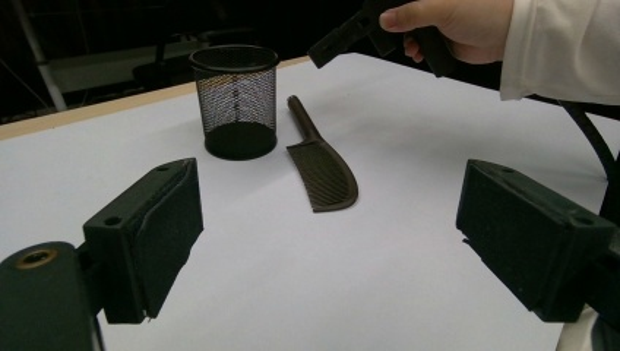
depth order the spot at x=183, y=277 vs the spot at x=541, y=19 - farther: the spot at x=541, y=19
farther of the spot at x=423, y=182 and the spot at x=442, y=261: the spot at x=423, y=182
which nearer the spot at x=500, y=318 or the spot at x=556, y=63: the spot at x=500, y=318
